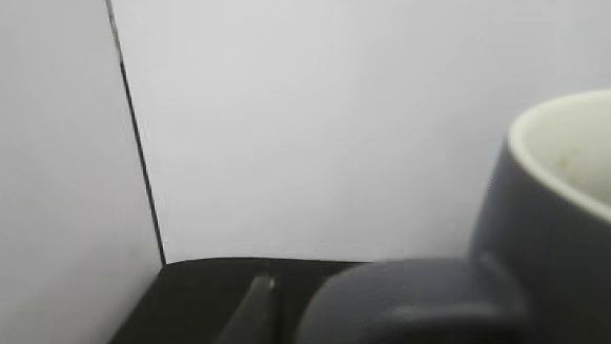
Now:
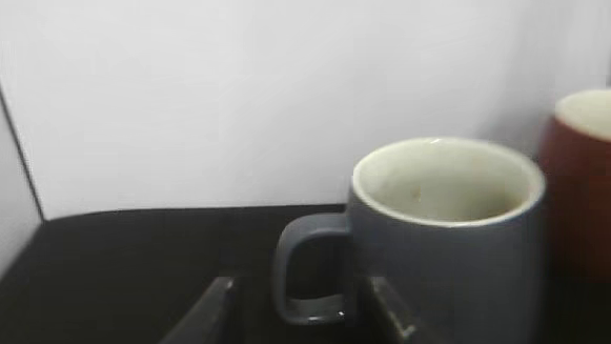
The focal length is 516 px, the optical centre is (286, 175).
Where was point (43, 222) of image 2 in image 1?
[164, 266]
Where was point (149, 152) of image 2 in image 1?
[267, 205]
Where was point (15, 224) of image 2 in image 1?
[140, 268]
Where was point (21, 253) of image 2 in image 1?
[145, 296]
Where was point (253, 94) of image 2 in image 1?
[373, 154]
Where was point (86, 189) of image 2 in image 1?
[204, 238]
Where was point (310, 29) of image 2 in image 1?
[435, 93]
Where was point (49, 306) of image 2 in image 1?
out of view
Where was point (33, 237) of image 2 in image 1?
[155, 281]
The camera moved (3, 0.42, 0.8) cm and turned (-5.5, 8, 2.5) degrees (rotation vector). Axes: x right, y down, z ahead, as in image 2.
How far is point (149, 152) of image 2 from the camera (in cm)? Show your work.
In image 1: (267, 205)
Lens distortion: small
Corrected for the turn = (267, 205) rotated by (5.5, -8, -2.5) degrees = (194, 158)
Parallax in x = 194 − 149 = 45 px
Pixels from centre = 194 − 286 = -92 px
Depth = (focal length × move right − pixels from centre × move ahead) ÷ parallax = (516 × 3 − (-92) × 0.8) ÷ 45 = (1548 − (-73.6)) ÷ 45 = 1621.6 ÷ 45 = 36.0 cm
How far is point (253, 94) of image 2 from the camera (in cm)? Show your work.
In image 1: (373, 154)
Lens distortion: small
Corrected for the turn = (373, 154) rotated by (5.5, -8, -2.5) degrees = (298, 102)
Parallax in x = 298 − 253 = 45 px
Pixels from centre = 298 − 286 = 12 px
Depth = (focal length × move right − pixels from centre × move ahead) ÷ parallax = (516 × 3 − 12 × 0.8) ÷ 45 = (1548 − 9.6) ÷ 45 = 1538.4 ÷ 45 = 34.2 cm
